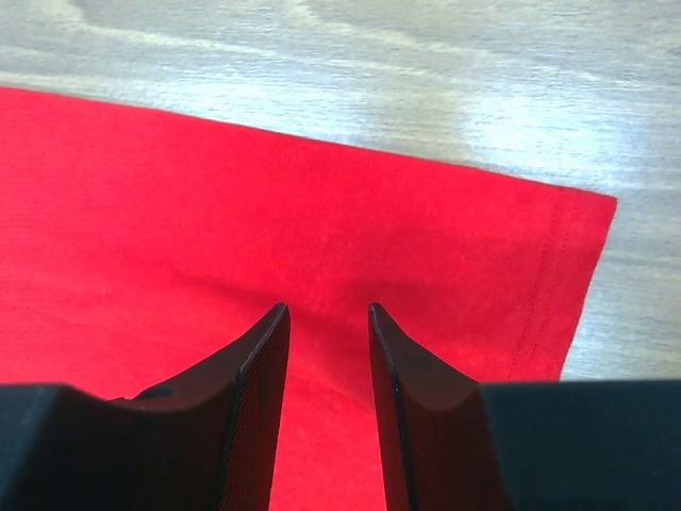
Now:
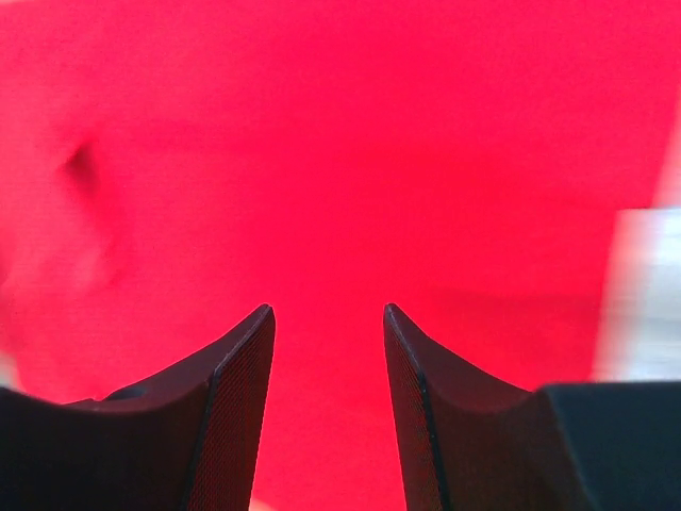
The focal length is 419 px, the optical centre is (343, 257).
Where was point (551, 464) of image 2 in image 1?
on the gripper
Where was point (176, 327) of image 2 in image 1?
[31, 279]
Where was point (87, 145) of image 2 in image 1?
out of view
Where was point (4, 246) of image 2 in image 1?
out of view
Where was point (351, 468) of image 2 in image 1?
[302, 426]
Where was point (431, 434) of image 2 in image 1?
on the gripper
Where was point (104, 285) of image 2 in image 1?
out of view
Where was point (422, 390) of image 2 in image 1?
on the gripper
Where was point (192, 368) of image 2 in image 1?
on the gripper
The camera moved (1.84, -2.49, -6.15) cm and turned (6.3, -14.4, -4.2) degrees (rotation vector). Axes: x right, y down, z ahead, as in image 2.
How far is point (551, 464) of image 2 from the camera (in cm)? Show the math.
In image 1: it moves with the camera, so can't triangulate
Estimated depth ≈ 3.6 cm
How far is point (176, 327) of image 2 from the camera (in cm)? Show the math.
In image 1: (31, 279)
Lens distortion: small
Corrected for the turn = (31, 279) rotated by (-6.3, 14.4, 4.2) degrees = (167, 303)
Disparity in y = 303 - 327 = -24 px
Pixels from centre = 303 - 257 = 46 px
Depth = (focal length · move down - pixels from centre · move ahead) / disparity = (419 · (-2.49) - 46 · (-6.15)) / (-24) = (-1043.31 - (-282.9)) / (-24) = -760.41 / (-24) = 31.7 cm
